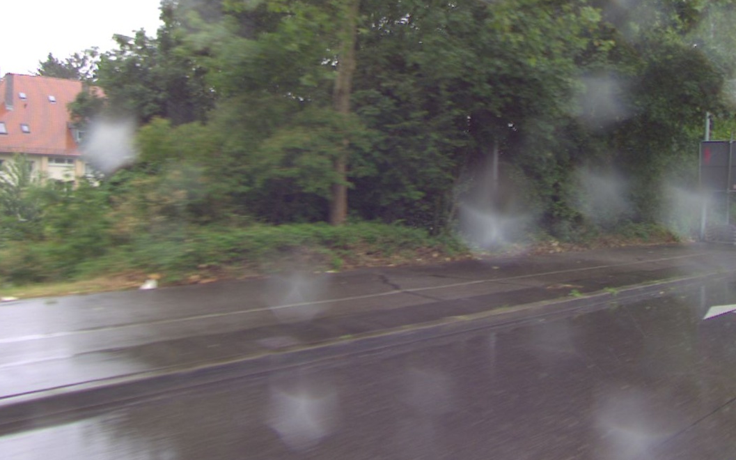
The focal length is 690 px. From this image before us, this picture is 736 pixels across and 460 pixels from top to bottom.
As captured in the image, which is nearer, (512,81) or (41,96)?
(512,81)

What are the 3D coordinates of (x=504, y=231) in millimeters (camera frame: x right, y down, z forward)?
(3144, 7, 16701)

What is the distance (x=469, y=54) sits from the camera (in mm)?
13762

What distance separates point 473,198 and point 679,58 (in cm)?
588

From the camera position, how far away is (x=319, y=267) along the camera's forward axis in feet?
38.4

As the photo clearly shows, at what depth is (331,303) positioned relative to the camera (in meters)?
8.64

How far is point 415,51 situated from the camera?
13797mm

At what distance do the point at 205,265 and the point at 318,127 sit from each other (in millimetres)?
3325

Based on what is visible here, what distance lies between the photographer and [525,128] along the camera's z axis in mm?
15603

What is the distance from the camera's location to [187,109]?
21416 mm

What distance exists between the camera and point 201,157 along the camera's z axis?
38.2 ft

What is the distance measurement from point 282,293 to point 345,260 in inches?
124

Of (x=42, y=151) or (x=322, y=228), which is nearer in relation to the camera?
(x=322, y=228)

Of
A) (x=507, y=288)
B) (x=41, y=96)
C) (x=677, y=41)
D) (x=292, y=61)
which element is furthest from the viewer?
(x=41, y=96)

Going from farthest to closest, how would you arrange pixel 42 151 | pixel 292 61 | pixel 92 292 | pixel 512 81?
pixel 42 151
pixel 512 81
pixel 292 61
pixel 92 292

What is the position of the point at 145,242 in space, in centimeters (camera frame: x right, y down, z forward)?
(-342, 20, 1032)

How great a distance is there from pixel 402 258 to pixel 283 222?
2403 mm

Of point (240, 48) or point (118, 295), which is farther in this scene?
point (240, 48)

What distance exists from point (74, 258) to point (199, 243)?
2424mm

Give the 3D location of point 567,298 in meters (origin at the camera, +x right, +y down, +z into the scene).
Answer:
(2.79, 0.93, 10.29)

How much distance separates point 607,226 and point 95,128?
634 inches

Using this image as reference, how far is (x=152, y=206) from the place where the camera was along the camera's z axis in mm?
10511

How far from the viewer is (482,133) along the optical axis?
1514cm
